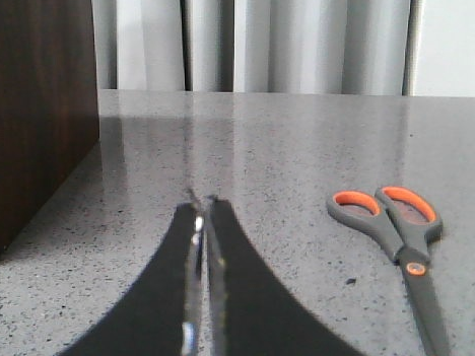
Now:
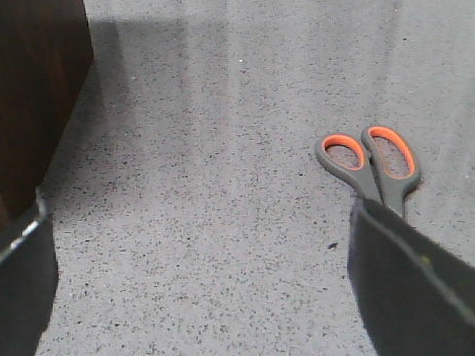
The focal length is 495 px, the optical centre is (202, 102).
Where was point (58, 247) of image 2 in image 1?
[36, 274]
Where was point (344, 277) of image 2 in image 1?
[367, 309]
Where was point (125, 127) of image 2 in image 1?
[124, 186]
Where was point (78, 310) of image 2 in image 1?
[49, 329]
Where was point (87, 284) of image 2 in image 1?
[64, 306]
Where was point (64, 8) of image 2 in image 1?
[78, 68]
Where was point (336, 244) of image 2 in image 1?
[355, 280]
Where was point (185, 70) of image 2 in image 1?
[190, 150]
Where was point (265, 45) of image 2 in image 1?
[271, 135]
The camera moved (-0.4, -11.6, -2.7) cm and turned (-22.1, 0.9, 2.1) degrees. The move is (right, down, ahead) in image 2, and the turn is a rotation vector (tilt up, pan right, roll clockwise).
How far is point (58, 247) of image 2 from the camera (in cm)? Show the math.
In image 1: (36, 274)
Lens distortion: small
Corrected for the turn = (36, 274) rotated by (22.1, -0.9, -2.1) degrees = (40, 83)
Shift in y = 83 − 247 = -164 px
Pixels from centre = 83 − 102 = -19 px
Depth = (focal length × move down − pixels from centre × move ahead) ÷ shift = (495 × (-11.6) − (-19) × (-2.7)) ÷ (-164) = (-5742 − 51.3) ÷ (-164) = -5793.3 ÷ (-164) = 35.3 cm
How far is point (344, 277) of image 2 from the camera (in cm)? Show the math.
In image 1: (367, 309)
Lens distortion: small
Corrected for the turn = (367, 309) rotated by (22.1, -0.9, -2.1) degrees = (350, 101)
Shift in y = 101 − 277 = -176 px
Pixels from centre = 101 − 102 = -1 px
Depth = (focal length × move down − pixels from centre × move ahead) ÷ shift = (495 × (-11.6) − (-1) × (-2.7)) ÷ (-176) = (-5742 − 2.7) ÷ (-176) = -5744.7 ÷ (-176) = 32.6 cm
